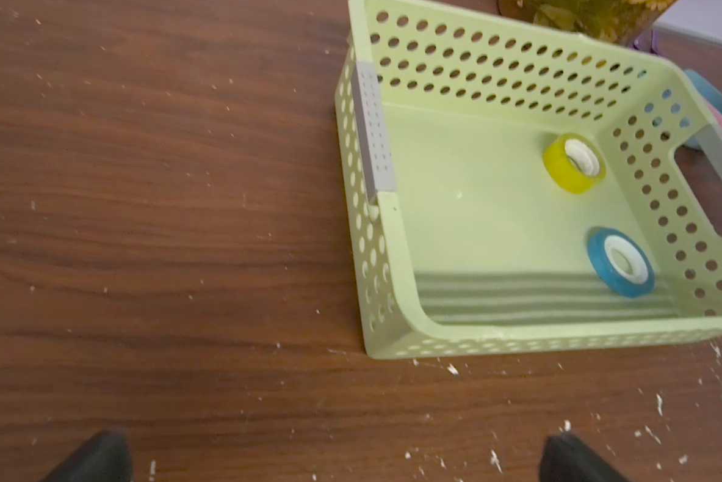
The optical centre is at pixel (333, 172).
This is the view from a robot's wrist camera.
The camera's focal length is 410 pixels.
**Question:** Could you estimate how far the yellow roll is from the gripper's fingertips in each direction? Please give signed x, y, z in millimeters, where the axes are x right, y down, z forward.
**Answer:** [219, -83, 285]

